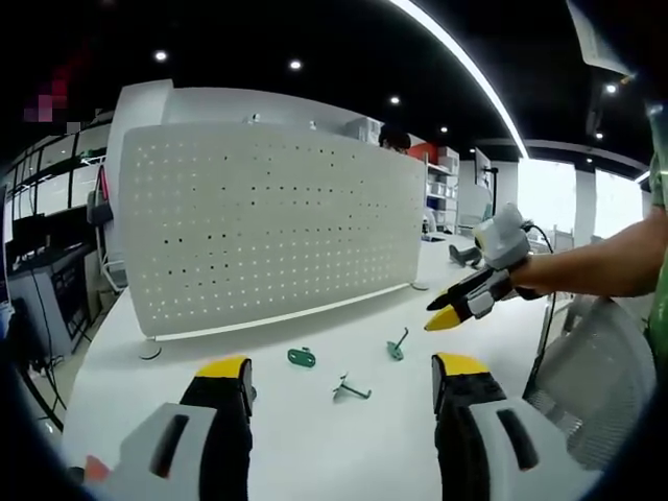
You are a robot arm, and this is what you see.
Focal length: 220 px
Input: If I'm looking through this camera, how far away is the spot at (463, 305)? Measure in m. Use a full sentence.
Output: The camera is separated from the spot at (463, 305) by 0.246 metres.
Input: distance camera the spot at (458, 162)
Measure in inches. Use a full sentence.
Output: Along the camera's viewing axis, the spot at (458, 162) is 171.2 inches out.
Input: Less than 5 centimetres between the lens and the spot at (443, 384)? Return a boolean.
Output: False
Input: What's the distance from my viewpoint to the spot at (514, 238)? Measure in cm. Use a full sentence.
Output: The spot at (514, 238) sits 21.6 centimetres from the camera.
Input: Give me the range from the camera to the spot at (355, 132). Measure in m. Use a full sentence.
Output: The spot at (355, 132) appears at a camera distance of 2.826 metres.
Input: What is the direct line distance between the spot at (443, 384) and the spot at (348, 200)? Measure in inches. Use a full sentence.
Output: The 3D distance between the spot at (443, 384) and the spot at (348, 200) comes to 16.3 inches.
